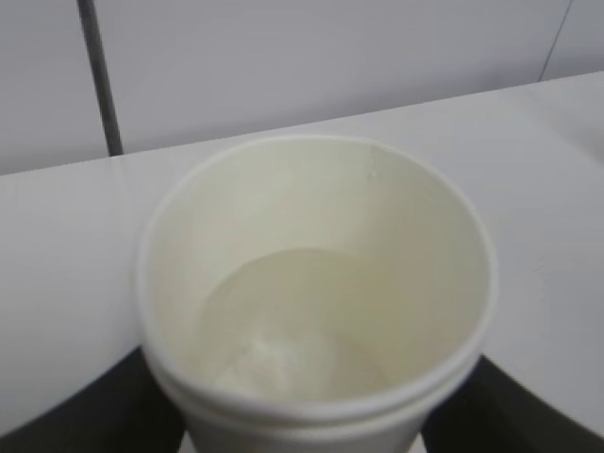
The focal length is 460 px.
<question>Tell me the distance from the camera to the surface at [562, 383].</question>
<answer>184 millimeters</answer>
<question>Locate the cup with one point.</question>
<answer>[317, 293]</answer>
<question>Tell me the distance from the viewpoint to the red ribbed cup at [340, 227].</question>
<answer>I'd need a view that shows the red ribbed cup, and this one doesn't.</answer>
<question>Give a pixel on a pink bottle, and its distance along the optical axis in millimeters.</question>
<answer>I don't see the pink bottle anywhere in the frame.</answer>
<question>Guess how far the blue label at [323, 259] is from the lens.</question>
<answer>This photo doesn't show any blue label.</answer>
<question>Give me the range from the camera to the surface at [84, 20].</question>
<answer>237 millimeters</answer>
